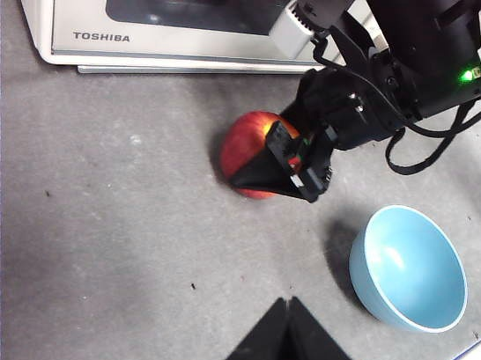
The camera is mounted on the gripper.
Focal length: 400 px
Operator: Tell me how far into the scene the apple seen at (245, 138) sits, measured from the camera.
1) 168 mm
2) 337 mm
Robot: 2
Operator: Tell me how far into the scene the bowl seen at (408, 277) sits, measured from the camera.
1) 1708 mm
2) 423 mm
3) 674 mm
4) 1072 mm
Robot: 2
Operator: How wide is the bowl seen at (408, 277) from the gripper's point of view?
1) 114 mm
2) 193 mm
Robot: 1
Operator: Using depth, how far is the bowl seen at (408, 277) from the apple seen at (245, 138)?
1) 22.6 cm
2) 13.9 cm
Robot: 1
